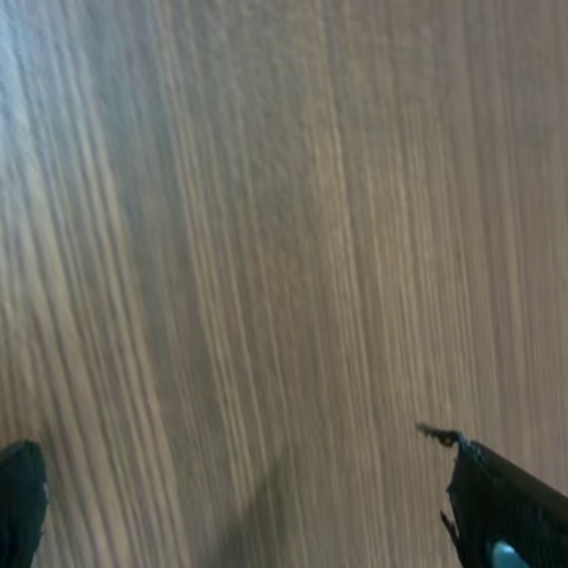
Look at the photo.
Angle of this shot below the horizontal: 51 degrees
